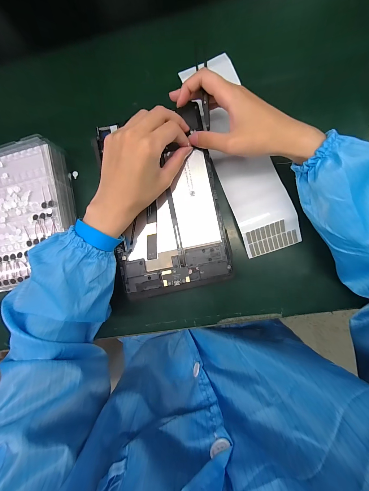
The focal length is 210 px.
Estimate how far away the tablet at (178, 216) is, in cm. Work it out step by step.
Endpoints: (178, 108), (216, 278)
True size ≈ 24.3 cm
Size in the image = √((216 - 178)² + (278 - 108)²) = 174 px
Depth = focal length × true size / size in the image = 210 × 24.3 / 174 = 29.3 cm
